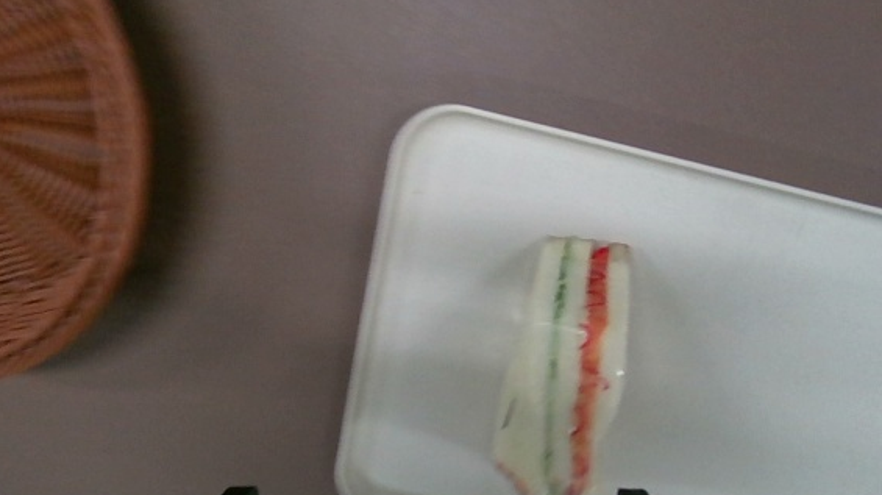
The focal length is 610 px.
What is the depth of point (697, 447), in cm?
38.1
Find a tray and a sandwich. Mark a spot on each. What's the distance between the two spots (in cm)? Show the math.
Tray: pixel (796, 308), depth ~ 35.2 cm
Sandwich: pixel (565, 372), depth ~ 29.6 cm
Gap across the image ~ 14.5 cm
Depth gap = 35.2 - 29.6 = 5.6 cm
Total distance = sqrt(gap across the image**2 + depth gap**2) = sqrt(14.5**2 + 5.6**2) = 15.5 cm
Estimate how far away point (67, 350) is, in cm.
38.4
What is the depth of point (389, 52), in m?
0.324
